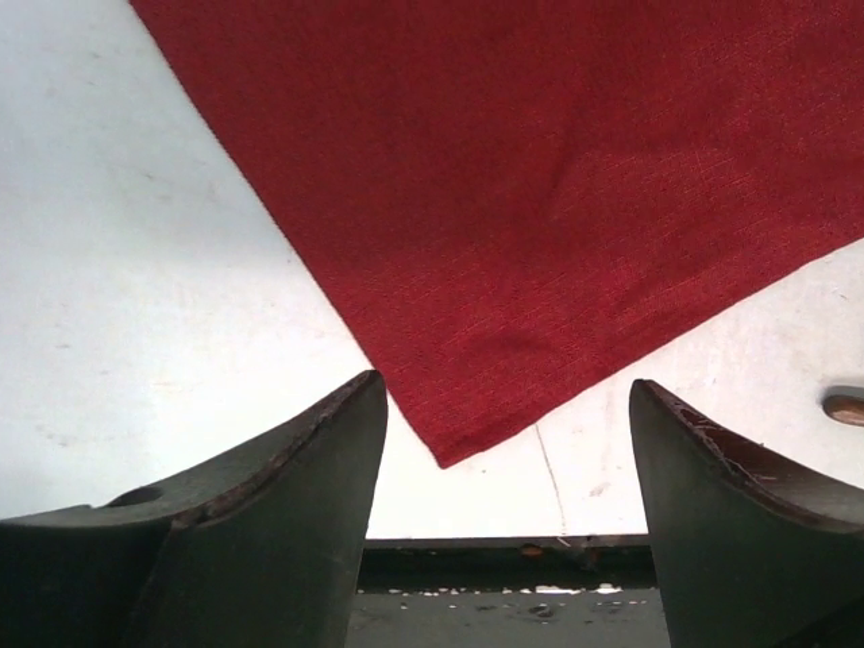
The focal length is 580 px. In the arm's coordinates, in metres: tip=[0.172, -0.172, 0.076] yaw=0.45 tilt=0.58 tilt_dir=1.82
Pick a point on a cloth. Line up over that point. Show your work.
Cloth: pixel (543, 172)
Spot straight below the gripper: (480, 316)
Offset right in the image ≈ 0.023 m
Offset up in the image ≈ 0.051 m
Image right, in the arm's axes = (cos(yaw), sin(yaw)) = (cos(0.45), sin(0.45)) = (0.900, 0.435)
Image up, in the arm's axes = (-sin(yaw), cos(yaw)) = (-0.435, 0.900)
Move = offset right × image right + offset up × image up = 0.023 × (0.900, 0.435) + 0.051 × (-0.435, 0.900) = (-0.001, 0.056) m
Target = tip + move = (0.172, -0.172) + (-0.001, 0.056) = (0.171, -0.116) m
Length of the move = √((-0.001)² + 0.056²) = 0.056 m
Lined up to begin with (within 0.02 m)? 0.056 ≥ 0.02, so no
